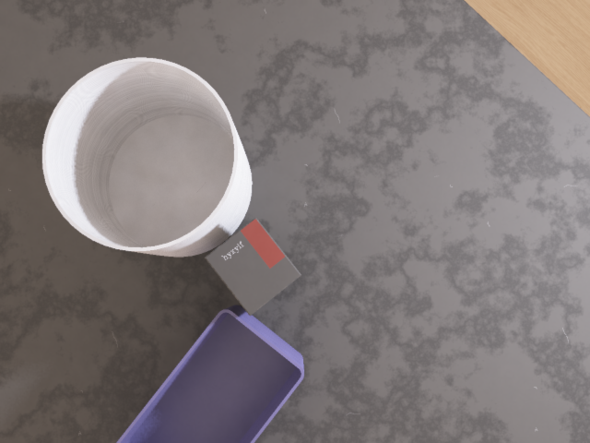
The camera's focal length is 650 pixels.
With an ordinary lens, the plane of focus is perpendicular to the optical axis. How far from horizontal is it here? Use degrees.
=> 5 deg
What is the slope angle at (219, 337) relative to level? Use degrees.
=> 0 deg
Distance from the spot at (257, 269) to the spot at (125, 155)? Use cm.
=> 19.1 centimeters
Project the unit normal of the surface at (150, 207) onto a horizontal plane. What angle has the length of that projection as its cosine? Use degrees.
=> 90 deg
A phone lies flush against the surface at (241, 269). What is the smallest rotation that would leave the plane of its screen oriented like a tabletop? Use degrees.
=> 0 deg
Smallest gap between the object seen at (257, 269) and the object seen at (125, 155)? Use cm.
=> 1.3 centimeters
